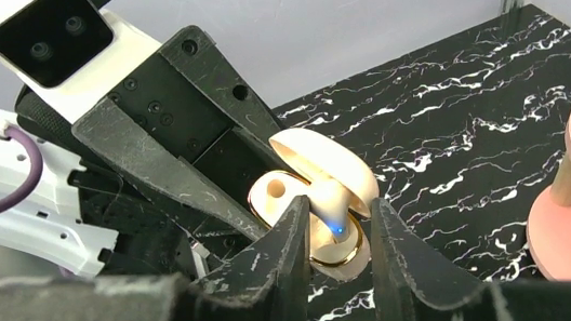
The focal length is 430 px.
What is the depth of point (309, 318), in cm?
49.5
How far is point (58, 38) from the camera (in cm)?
18.5
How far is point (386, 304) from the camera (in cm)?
8.7
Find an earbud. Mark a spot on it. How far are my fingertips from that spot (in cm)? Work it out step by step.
Where the fingertips would meet: pixel (340, 206), depth ~ 14.9 cm
Earbud: pixel (328, 196), depth ~ 14.4 cm
Ahead = object depth - fingertip depth = 14.4 - 14.9 = -0.5 cm
Right of the fingertips ~ -0.4 cm
Down from the fingertips ~ -0.4 cm
Distance = sqrt(ahead**2 + right**2 + down**2) = sqrt((-0.5)**2 + (-0.4)**2 + (-0.4)**2) = 0.8 cm
